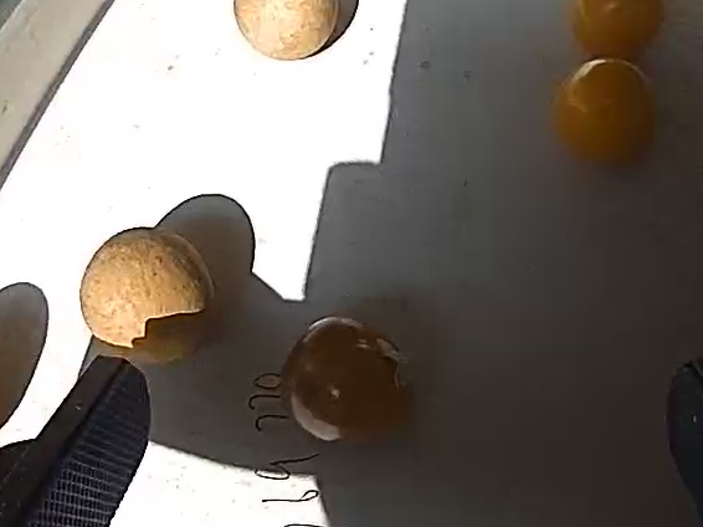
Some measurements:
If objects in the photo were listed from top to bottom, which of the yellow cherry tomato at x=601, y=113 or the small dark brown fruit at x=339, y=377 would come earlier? the yellow cherry tomato
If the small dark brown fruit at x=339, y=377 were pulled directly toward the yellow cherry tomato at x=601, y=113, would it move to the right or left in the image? right
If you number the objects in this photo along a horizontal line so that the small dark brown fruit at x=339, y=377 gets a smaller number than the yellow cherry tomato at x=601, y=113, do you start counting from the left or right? left
